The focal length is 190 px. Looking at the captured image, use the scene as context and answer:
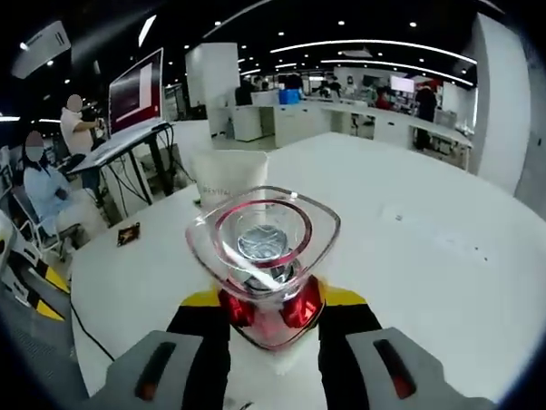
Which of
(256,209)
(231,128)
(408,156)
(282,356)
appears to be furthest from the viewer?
(231,128)

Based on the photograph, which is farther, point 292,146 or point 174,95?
point 174,95

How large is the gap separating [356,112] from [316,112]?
59.5cm

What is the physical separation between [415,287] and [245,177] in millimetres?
264

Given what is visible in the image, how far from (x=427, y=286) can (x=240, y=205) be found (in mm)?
276

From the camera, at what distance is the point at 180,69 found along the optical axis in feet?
12.76

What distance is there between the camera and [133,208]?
1.48 metres

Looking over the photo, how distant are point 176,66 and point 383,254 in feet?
20.00

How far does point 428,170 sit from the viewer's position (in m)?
0.50

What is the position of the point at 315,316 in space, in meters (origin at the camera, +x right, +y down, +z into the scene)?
(0.020, 0.053, 0.079)

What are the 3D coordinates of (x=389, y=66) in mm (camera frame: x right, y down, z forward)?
(3441, -4106, 3772)

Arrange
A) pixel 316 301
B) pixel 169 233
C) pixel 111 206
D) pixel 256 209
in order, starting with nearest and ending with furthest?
pixel 316 301, pixel 256 209, pixel 169 233, pixel 111 206

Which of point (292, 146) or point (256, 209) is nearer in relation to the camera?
point (256, 209)

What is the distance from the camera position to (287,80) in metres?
4.51

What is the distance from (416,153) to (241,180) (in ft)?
2.85

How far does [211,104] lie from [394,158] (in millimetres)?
4350

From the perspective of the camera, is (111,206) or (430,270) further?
(111,206)

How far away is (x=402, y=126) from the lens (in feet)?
5.20

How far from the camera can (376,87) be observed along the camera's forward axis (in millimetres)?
4105

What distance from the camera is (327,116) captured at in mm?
2464

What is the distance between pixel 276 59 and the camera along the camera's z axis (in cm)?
479.3

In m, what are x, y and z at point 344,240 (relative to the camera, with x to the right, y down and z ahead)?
(0.114, 0.058, 0.290)

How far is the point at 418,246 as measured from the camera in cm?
25.2
